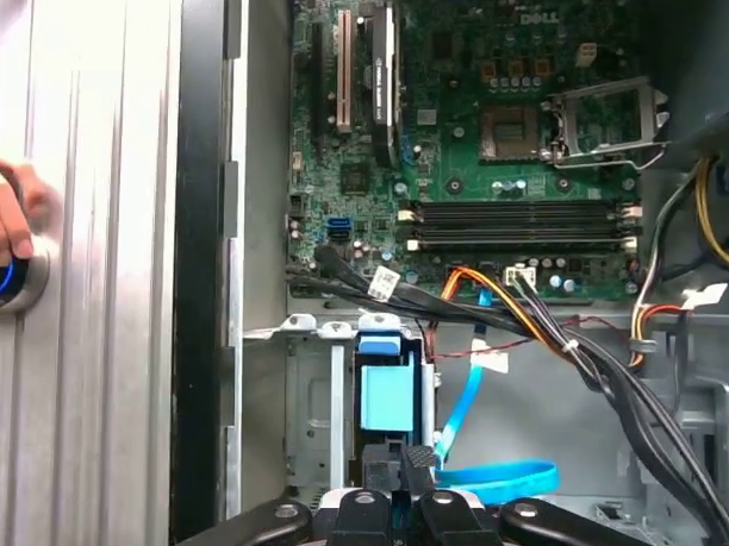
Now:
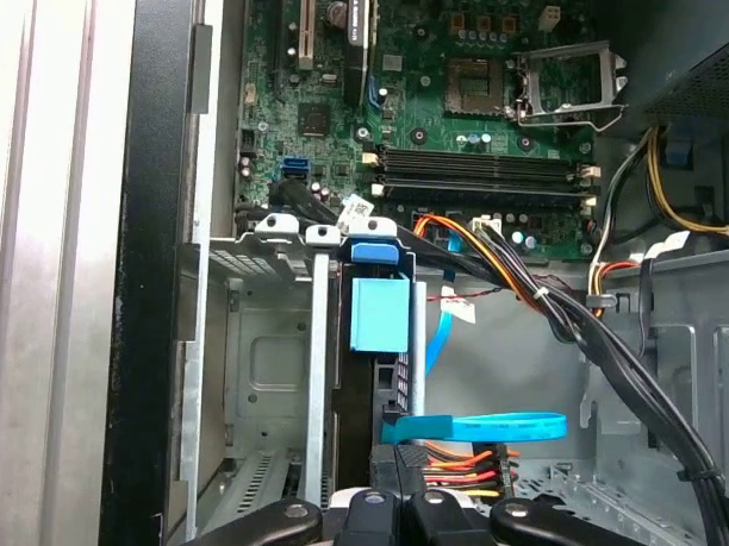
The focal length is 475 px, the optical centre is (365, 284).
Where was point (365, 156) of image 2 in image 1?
[400, 213]
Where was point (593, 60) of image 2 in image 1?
[634, 94]
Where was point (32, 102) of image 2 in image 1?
[123, 181]
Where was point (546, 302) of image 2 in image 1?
[574, 356]
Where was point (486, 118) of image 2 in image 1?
[522, 162]
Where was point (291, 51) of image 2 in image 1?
[330, 119]
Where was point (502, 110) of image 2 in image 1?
[537, 153]
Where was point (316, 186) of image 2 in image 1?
[358, 242]
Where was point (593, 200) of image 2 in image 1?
[633, 242]
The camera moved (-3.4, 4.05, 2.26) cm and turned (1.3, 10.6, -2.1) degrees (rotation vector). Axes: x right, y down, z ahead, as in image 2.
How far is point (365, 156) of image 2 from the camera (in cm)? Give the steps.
Match in image 1: (400, 213)
Lens distortion: small
Without the rotation = (400, 213) rotated by (-1.3, -10.6, 2.1) degrees = (314, 224)
Disparity in y = 224 - 156 = 68 px
Pixels from centre = 224 - 284 = -60 px
Depth = (focal length * move down - pixels from centre * move ahead) / disparity = (475 * 4.05 - (-60) * 2.26) / 68 = (1923.75 - (-135.6)) / 68 = 2059.35 / 68 = 30.3 cm
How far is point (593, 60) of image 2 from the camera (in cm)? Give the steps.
Match in image 1: (634, 94)
Lens distortion: small
Without the rotation = (634, 94) rotated by (-1.3, -10.6, 2.1) degrees = (532, 129)
Disparity in y = 129 - 60 = 69 px
Pixels from centre = 129 - 284 = -155 px
Depth = (focal length * move down - pixels from centre * move ahead) / disparity = (475 * 4.05 - (-155) * 2.26) / 69 = (1923.75 - (-350.3)) / 69 = 2274.05 / 69 = 33.0 cm
